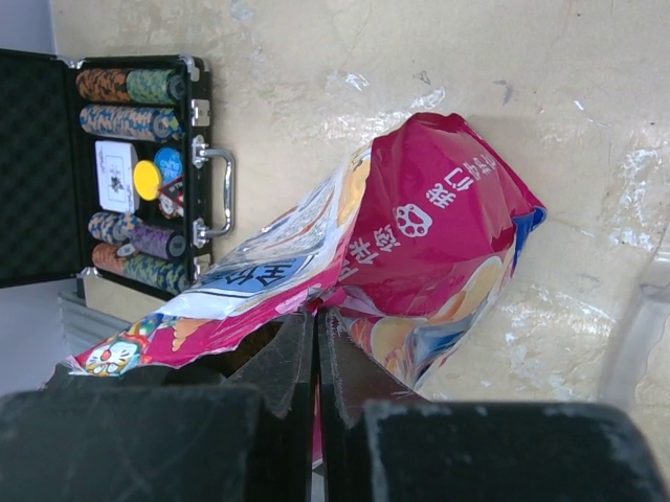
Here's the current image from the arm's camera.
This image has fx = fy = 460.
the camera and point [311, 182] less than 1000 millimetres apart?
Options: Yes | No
Yes
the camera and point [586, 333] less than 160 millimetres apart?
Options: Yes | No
No
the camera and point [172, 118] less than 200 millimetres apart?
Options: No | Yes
No
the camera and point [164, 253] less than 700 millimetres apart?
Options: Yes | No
Yes
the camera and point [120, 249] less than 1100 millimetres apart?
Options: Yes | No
Yes
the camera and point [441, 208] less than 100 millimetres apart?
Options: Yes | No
No
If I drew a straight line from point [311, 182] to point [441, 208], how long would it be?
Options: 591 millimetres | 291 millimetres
291 millimetres
